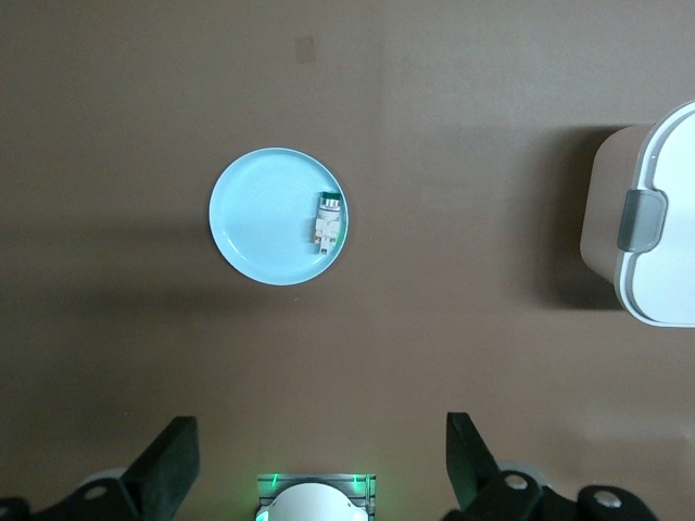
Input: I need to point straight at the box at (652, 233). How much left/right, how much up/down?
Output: right by 31.9 centimeters and up by 7.1 centimeters
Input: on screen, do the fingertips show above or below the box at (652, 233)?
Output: below
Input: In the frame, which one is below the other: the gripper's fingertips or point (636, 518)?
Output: point (636, 518)
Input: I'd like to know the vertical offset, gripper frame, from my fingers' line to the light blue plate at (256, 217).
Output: up by 9.1 centimeters
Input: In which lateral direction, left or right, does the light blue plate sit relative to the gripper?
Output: left
